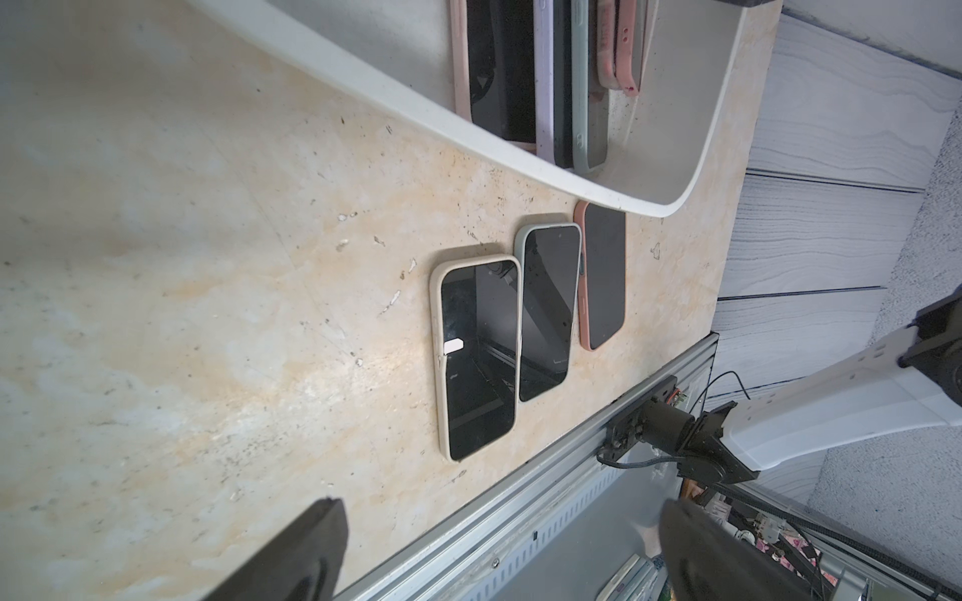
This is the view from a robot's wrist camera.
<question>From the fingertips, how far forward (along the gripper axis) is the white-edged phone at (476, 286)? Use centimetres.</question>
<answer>Roughly 15.7 centimetres.</answer>
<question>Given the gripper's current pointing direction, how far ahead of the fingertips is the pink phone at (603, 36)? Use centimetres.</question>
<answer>Roughly 21.2 centimetres.</answer>
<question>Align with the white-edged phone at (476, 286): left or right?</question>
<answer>Left.</answer>
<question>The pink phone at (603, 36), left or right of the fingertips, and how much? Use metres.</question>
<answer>0.073 metres to the right.</answer>
